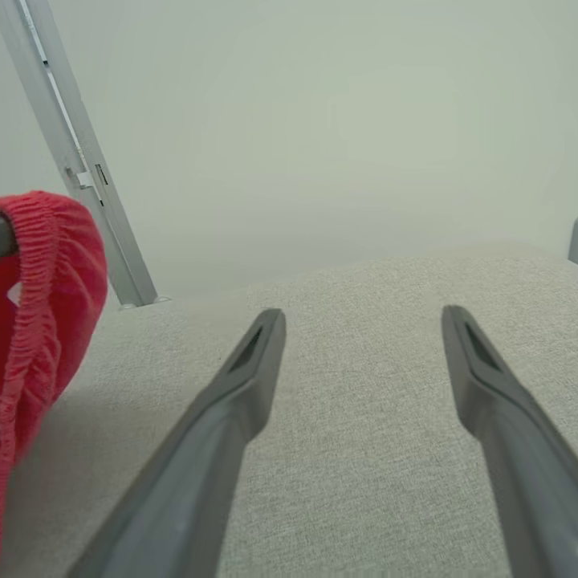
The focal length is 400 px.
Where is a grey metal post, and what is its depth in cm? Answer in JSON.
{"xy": [26, 22], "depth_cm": 55.6}
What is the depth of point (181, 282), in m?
0.782
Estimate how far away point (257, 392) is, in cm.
8.5
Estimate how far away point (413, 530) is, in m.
0.209
